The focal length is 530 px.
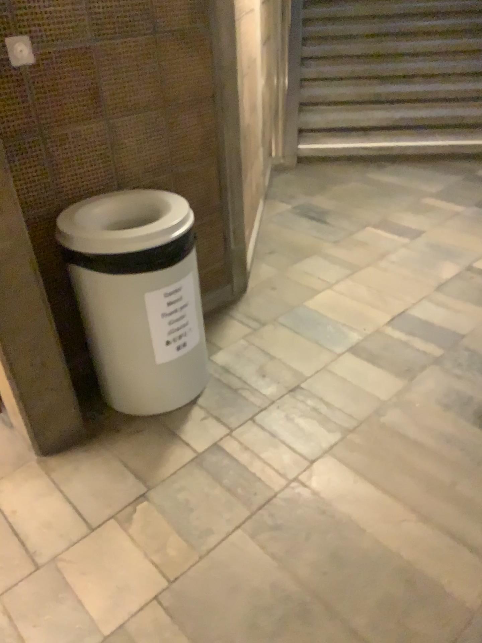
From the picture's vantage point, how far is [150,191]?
1980 mm

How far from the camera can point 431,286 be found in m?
2.69

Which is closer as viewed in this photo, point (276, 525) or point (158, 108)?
point (276, 525)

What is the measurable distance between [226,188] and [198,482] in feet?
4.34

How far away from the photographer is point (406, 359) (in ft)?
7.22

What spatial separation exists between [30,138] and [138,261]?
1.82 ft

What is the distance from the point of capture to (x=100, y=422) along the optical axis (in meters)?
1.99

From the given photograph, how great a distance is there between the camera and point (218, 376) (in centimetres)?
217

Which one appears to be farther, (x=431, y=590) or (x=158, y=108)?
(x=158, y=108)

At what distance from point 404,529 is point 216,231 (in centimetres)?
152

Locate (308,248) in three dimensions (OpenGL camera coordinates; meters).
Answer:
(0.41, 0.39, -3.12)

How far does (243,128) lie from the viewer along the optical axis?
284cm

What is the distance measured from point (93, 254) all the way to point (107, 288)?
0.13 metres

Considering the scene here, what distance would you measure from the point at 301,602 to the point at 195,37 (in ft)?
6.47

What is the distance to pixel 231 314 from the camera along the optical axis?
2.57 meters

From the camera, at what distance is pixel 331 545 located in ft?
4.90

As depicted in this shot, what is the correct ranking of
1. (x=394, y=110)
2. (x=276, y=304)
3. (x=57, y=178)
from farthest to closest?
(x=394, y=110), (x=276, y=304), (x=57, y=178)

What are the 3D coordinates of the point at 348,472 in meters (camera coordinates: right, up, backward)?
(0.36, -0.51, -1.71)

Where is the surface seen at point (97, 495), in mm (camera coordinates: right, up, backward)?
(-457, -580, -1691)

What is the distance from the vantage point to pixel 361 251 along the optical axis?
307cm

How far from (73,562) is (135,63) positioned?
1.66 meters

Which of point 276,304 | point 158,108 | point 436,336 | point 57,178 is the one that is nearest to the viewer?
point 57,178

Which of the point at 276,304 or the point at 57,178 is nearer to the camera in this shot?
the point at 57,178
